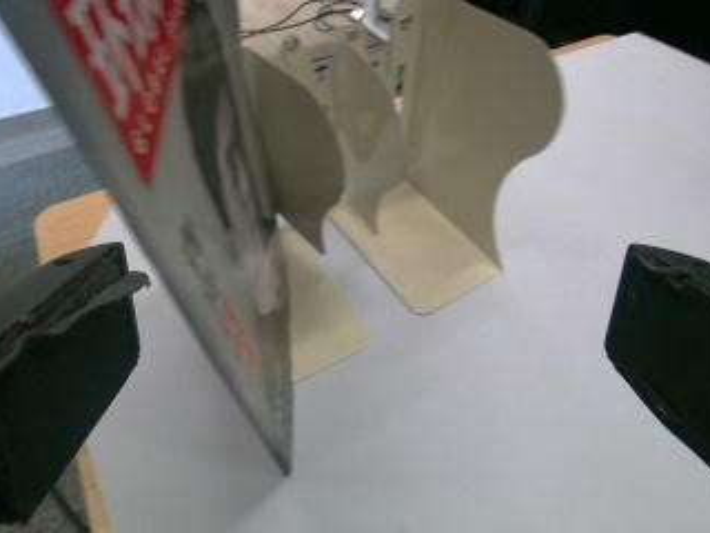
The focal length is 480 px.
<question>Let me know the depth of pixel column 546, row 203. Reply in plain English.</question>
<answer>Looks like 442 mm.</answer>
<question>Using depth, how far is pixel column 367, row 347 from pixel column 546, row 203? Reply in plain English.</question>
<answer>Close to 225 mm.</answer>
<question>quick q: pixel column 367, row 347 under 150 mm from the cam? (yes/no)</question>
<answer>No</answer>
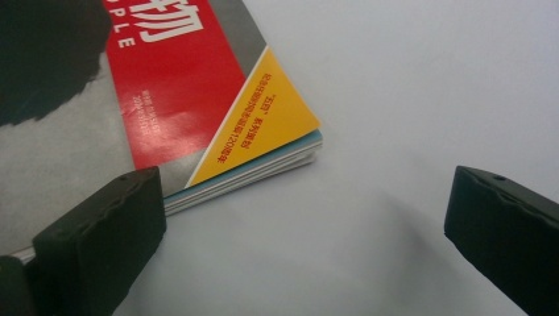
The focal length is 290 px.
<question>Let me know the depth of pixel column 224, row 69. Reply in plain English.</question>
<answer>Looks like 125 mm.</answer>
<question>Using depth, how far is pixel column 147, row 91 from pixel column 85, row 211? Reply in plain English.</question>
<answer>Close to 70 mm.</answer>
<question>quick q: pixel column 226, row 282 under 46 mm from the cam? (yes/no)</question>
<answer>No</answer>
